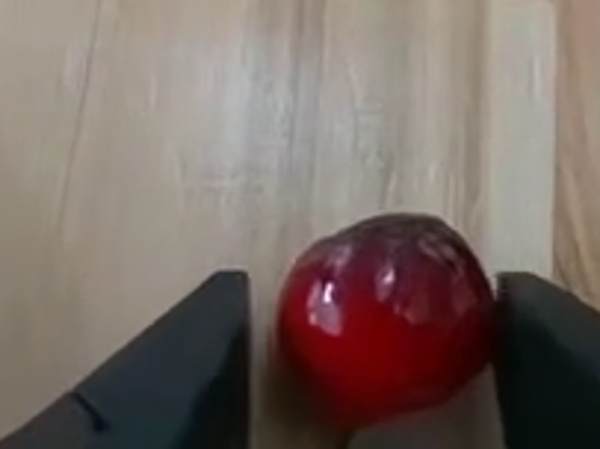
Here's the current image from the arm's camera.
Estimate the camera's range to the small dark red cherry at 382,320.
It's roughly 0.096 meters from the lens.

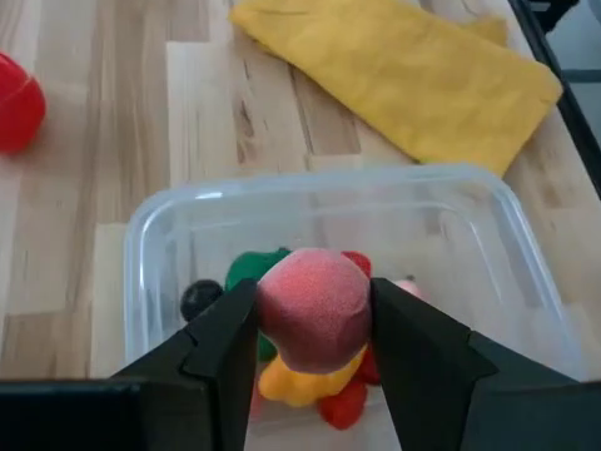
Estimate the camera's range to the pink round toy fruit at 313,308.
It's roughly 0.094 meters from the lens.

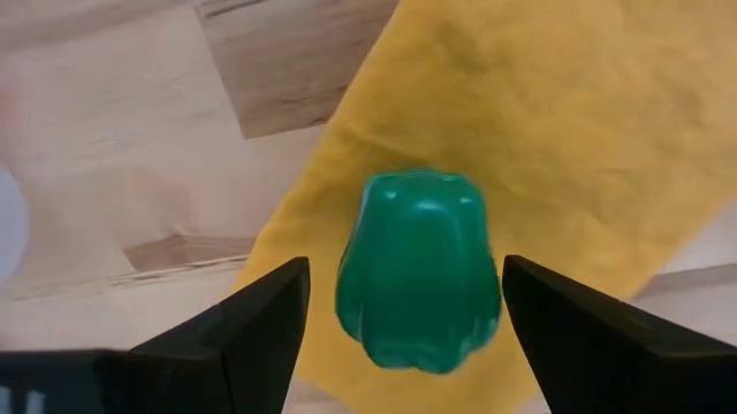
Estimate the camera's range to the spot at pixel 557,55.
It's roughly 0.094 meters from the lens.

